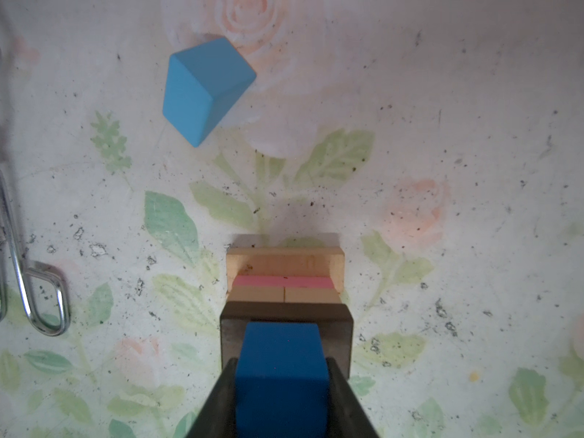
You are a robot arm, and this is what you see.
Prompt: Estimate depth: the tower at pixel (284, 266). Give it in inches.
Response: 6.0

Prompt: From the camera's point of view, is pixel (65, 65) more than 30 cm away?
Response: Nope

